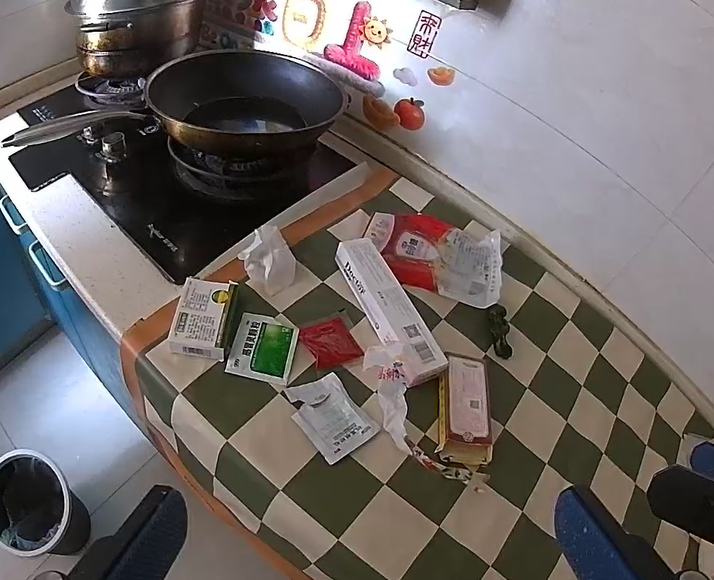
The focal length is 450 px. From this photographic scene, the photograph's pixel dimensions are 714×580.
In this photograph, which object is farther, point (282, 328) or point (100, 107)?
point (100, 107)

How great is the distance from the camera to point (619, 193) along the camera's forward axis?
0.774 meters

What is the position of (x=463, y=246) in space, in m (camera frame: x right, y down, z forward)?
(0.227, -0.096, 0.927)

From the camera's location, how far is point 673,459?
75.0 centimetres

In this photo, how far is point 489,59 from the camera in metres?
0.787

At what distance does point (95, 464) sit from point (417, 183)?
1471mm

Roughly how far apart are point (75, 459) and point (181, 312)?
1198 millimetres

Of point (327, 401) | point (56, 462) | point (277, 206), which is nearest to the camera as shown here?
point (327, 401)

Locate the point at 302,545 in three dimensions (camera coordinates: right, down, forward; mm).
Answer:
(-85, 375, 570)

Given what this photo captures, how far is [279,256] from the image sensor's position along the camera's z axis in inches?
30.30

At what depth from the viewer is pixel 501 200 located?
0.957 metres

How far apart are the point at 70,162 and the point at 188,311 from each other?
516mm

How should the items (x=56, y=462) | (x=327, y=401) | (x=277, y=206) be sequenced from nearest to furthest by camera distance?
(x=327, y=401) < (x=277, y=206) < (x=56, y=462)

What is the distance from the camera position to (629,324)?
0.902 meters

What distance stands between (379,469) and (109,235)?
0.634 meters

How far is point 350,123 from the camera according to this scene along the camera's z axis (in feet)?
3.463

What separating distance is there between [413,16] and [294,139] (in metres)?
0.397

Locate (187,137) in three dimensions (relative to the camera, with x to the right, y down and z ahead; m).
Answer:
(-0.300, -0.281, 0.718)

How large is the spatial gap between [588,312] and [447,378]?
453 mm

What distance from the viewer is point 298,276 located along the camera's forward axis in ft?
2.618

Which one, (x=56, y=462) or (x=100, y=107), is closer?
(x=100, y=107)

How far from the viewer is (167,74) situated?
0.784m
